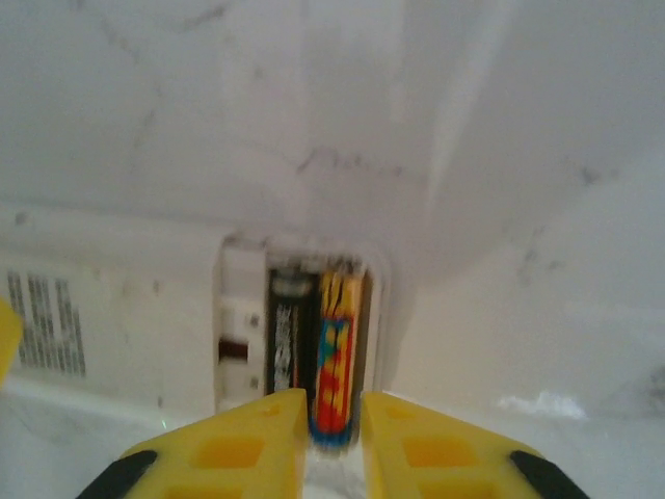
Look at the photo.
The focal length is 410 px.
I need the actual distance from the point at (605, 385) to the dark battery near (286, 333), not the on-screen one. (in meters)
roughly 0.071m

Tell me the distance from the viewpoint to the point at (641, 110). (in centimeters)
roughly 7.7cm

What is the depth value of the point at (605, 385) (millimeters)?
roughly 89mm

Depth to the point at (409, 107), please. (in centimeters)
roughly 8.6cm

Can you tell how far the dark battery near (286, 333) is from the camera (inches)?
roughly 3.6in

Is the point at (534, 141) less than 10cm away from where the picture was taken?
yes

